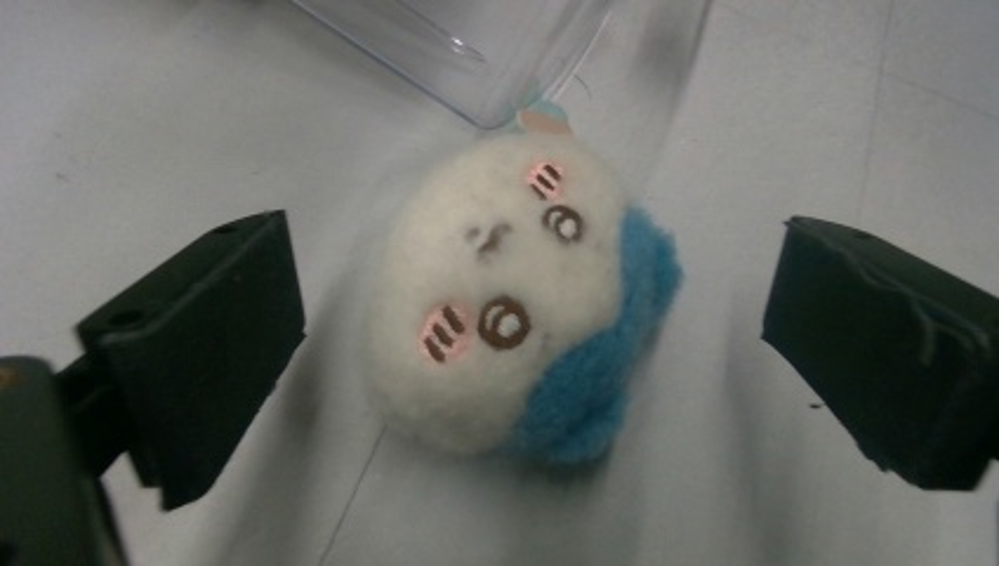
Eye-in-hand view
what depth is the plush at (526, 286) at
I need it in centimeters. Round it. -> 8 cm.
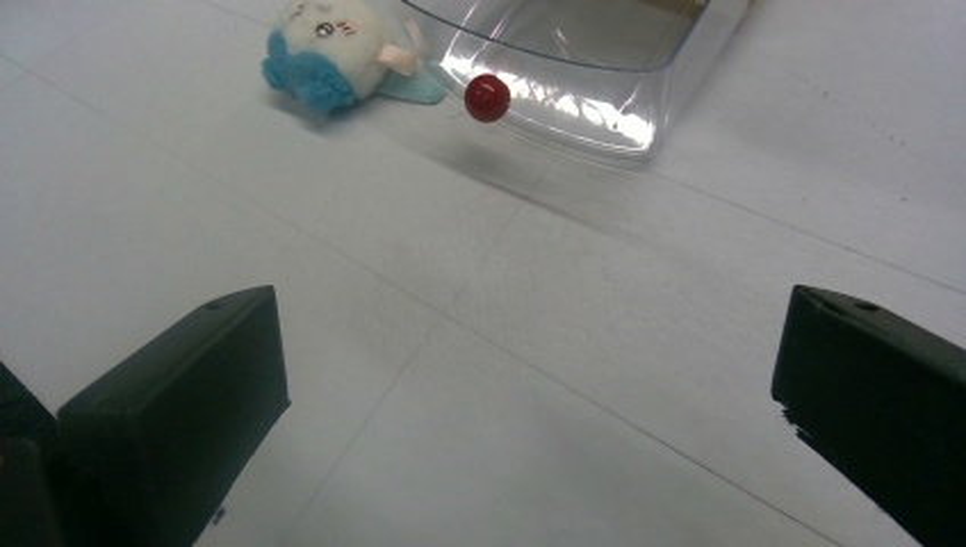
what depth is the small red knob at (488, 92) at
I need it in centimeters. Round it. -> 18 cm.
